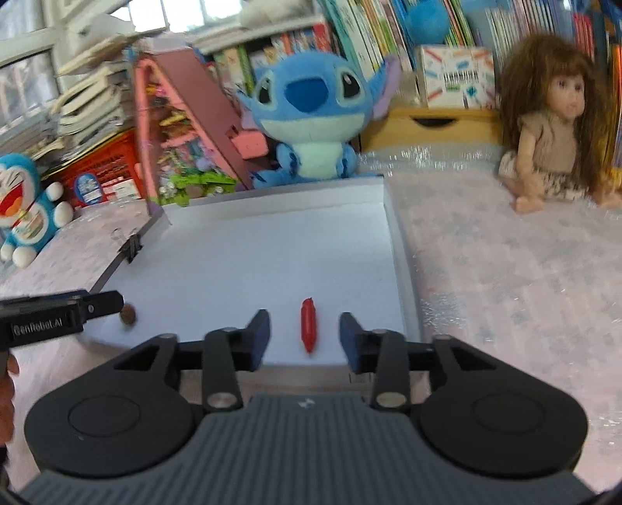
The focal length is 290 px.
So how far is the spot at pixel column 101, row 308 from the spot at pixel column 307, row 234?
1. 36.5 centimetres
2. 21.2 centimetres
3. 62.8 centimetres
Answer: 2
Can you tell how far the spot at pixel column 137, row 285 is from the camera?
1. 18.4 centimetres
2. 28.4 centimetres
3. 7.7 centimetres
4. 11.9 centimetres
Answer: 2
For this image, determine the depth of the spot at pixel column 376, row 40.
1. 19.5 centimetres
2. 36.9 centimetres
3. 5.5 centimetres
4. 10.3 centimetres
Answer: 2
How far away does the spot at pixel column 101, row 308 sit from the point where this was shot?
1. 37.3 centimetres
2. 17.6 centimetres
3. 8.3 centimetres
4. 79.0 centimetres
Answer: 2
How far is the spot at pixel column 412, row 407 located from the spot at pixel column 395, row 181?
1. 8.0 centimetres
2. 3.8 centimetres
3. 16.7 centimetres
4. 35.1 centimetres
Answer: 4
Give the 3D distance separating the spot at pixel column 137, row 285 and the spot at pixel column 380, row 153.
1. 65.3 centimetres
2. 36.8 centimetres
3. 20.8 centimetres
4. 11.7 centimetres
Answer: 2
